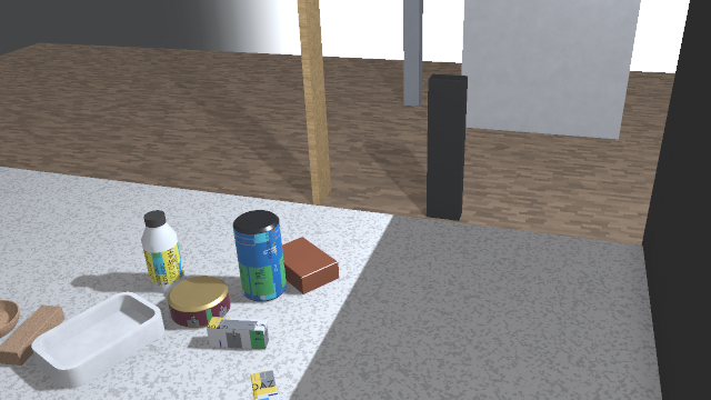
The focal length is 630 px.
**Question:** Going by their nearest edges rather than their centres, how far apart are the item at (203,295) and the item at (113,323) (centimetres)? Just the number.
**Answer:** 1.4

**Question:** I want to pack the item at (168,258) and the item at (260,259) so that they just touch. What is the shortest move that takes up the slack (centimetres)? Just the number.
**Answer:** 9.7

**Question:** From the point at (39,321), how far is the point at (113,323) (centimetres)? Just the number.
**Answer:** 9.8

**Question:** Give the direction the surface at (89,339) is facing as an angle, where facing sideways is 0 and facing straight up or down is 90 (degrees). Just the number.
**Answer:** 90

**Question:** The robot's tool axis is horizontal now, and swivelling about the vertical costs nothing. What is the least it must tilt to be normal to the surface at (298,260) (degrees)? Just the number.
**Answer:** 90

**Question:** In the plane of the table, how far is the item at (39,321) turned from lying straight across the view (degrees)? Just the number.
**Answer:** 80

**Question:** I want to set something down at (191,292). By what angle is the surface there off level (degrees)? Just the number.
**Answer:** 0

